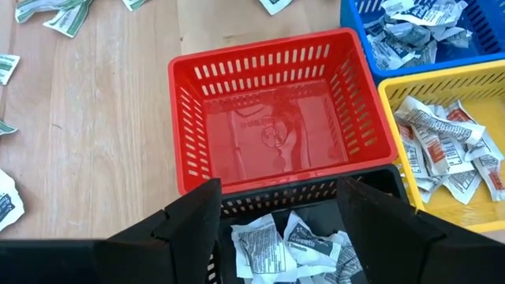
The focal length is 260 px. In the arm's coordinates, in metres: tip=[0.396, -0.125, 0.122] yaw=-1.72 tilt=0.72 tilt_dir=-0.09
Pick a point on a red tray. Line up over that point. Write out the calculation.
Red tray: at (275, 135)
Where the gripper would land: (273, 213)
Offset right in the picture ≈ 0.004 m
Offset up in the picture ≈ 0.070 m
Picture right, in the arm's axes = (cos(yaw), sin(yaw)) = (cos(-1.72), sin(-1.72)) = (-0.149, -0.989)
Picture up, in the arm's axes = (-sin(yaw), cos(yaw)) = (0.989, -0.149)
Move = offset right × picture right + offset up × picture up = 0.004 × (-0.149, -0.989) + 0.070 × (0.989, -0.149) = (0.069, -0.014) m
Target = tip + move = (0.396, -0.125) + (0.069, -0.014) = (0.465, -0.139) m
Length of the move = √(0.069² + (-0.014)²) = 0.070 m
Lined up before the move (within 0.02 m)? 0.070 ≥ 0.02, so no
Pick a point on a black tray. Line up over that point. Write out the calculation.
Black tray: at (275, 207)
Where the gripper would land: (273, 213)
Offset right in the picture ≈ 0.002 m
Offset up in the picture ≈ 0.005 m
Picture right, in the arm's axes = (cos(yaw), sin(yaw)) = (cos(-1.72), sin(-1.72)) = (-0.149, -0.989)
Picture up, in the arm's axes = (-sin(yaw), cos(yaw)) = (0.989, -0.149)
Move = offset right × picture right + offset up × picture up = 0.002 × (-0.149, -0.989) + 0.005 × (0.989, -0.149) = (0.005, -0.003) m
Target = tip + move = (0.396, -0.125) + (0.005, -0.003) = (0.401, -0.128) m
Length of the move = √(0.005² + (-0.003)²) = 0.006 m
Lined up before the move (within 0.02 m)? 0.006 < 0.02, so yes
